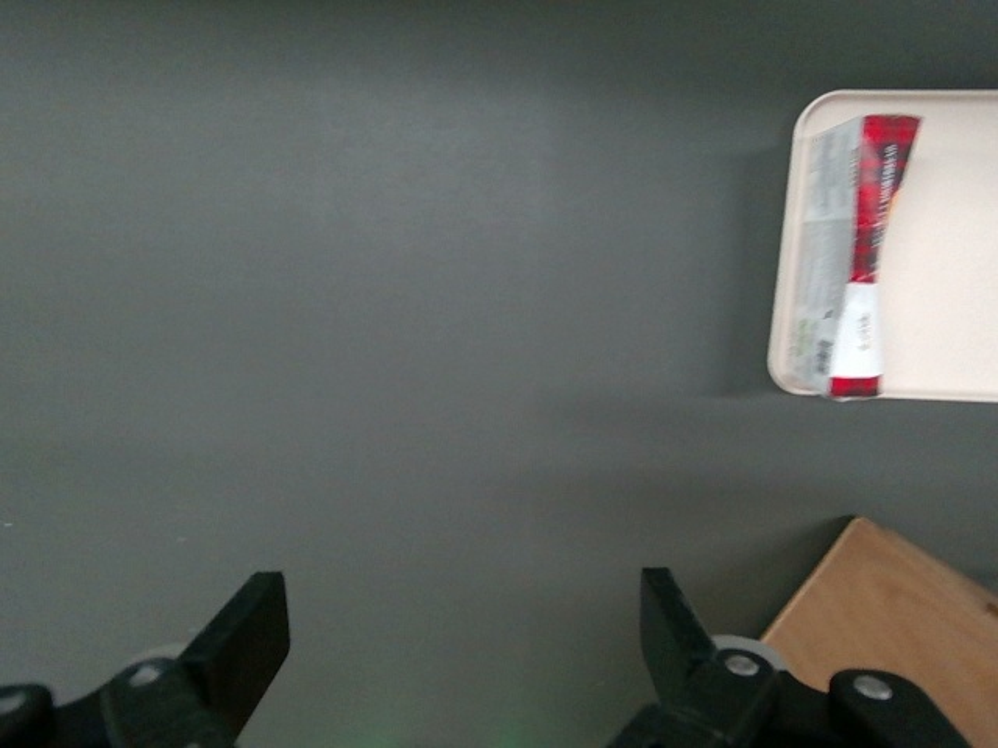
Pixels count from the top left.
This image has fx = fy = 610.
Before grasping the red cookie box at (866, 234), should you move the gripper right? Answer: yep
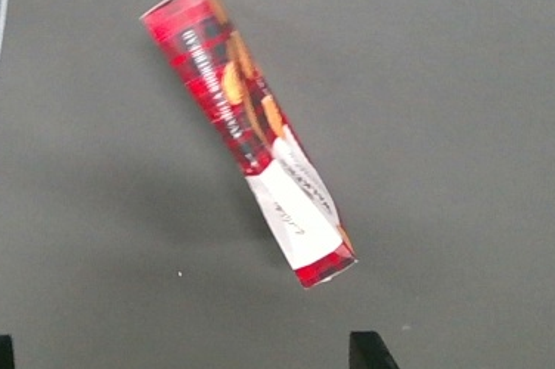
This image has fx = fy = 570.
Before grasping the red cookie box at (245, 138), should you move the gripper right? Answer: yep
